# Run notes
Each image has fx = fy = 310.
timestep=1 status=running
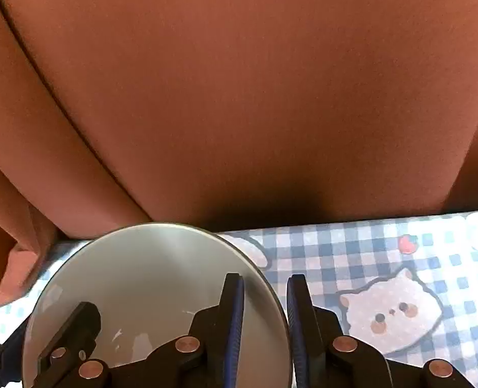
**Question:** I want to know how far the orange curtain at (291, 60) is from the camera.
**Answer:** 18.7 centimeters

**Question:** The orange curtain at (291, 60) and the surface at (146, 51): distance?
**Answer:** 9.3 centimeters

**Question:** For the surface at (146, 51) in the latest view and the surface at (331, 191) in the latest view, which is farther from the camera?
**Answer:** The surface at (331, 191) in the latest view

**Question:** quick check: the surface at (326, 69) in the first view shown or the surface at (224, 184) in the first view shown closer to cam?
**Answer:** The surface at (326, 69) in the first view shown

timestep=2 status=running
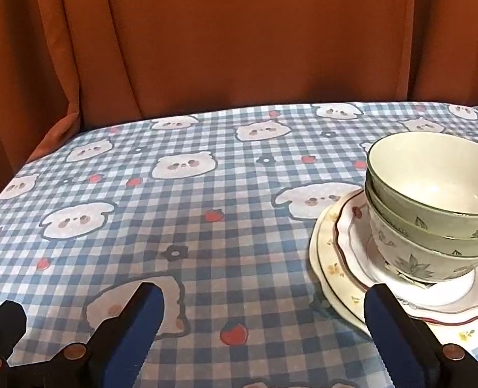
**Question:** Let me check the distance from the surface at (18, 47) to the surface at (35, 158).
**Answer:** 25.6 centimeters

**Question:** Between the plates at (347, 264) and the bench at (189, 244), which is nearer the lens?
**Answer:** The plates

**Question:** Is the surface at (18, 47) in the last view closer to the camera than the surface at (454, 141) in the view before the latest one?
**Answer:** Nope

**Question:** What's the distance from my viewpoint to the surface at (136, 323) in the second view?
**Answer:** 9.0 centimeters

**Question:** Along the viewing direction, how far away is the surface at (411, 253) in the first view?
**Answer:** 28.6 centimeters

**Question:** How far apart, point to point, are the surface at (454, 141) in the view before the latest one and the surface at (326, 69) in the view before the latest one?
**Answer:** 14.6 centimeters

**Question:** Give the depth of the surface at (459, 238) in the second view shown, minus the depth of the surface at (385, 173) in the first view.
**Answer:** -11.8 centimeters

